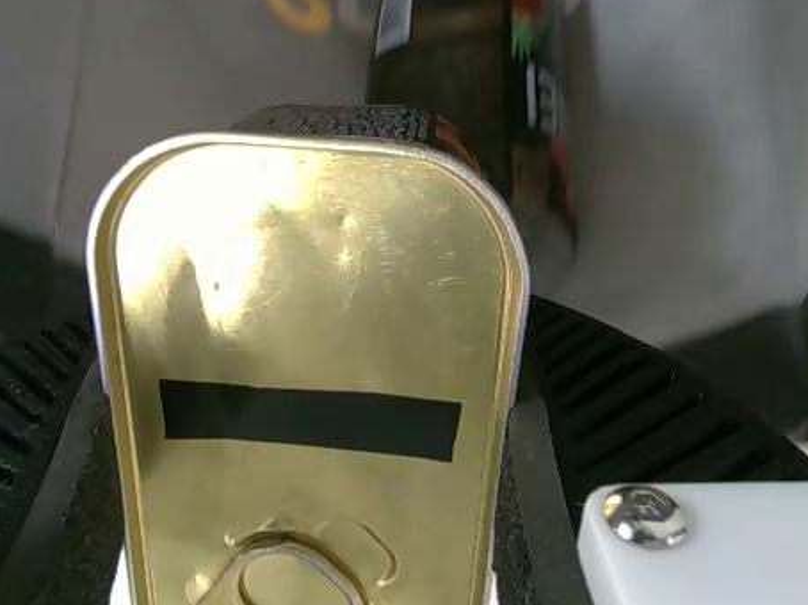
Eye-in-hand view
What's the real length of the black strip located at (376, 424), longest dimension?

about 1.6 inches

